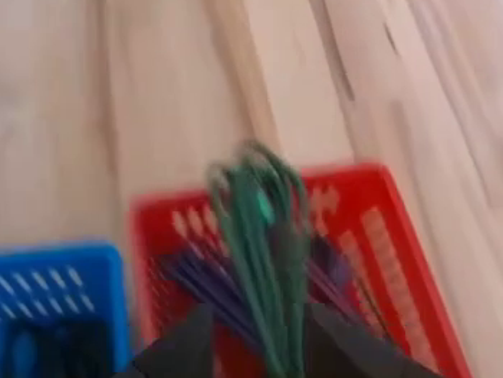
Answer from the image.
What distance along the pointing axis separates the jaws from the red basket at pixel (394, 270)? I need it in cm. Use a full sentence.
In the pointing direction, the distance still to close between the jaws and the red basket at pixel (394, 270) is 8.5 centimetres.
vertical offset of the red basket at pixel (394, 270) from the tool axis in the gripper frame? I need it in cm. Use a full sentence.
The up/down offset of the red basket at pixel (394, 270) from the tool axis, in gripper coordinates, is 2.5 centimetres down.
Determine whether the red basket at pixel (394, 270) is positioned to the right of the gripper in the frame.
Yes
